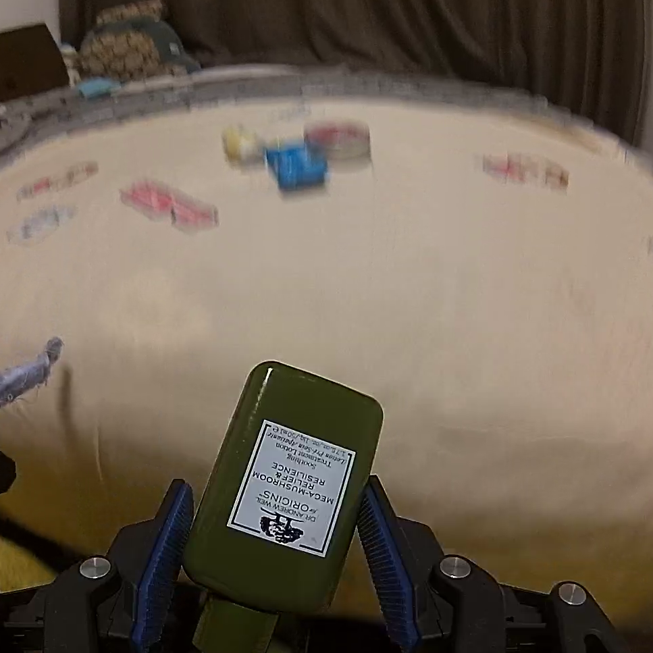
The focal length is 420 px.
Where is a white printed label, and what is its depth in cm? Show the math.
Location: (288, 502)
Edges: (275, 542), (312, 436)
Span in the image = √((312 - 275)² + (542 - 436)²) = 112 px
Real span ≈ 2.9 cm
Distance = focal length × real span / span in the image = 420 × 2.9 / 112 = 10.9 cm
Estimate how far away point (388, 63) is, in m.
1.160
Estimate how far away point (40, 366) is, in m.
0.180
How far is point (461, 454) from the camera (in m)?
0.160
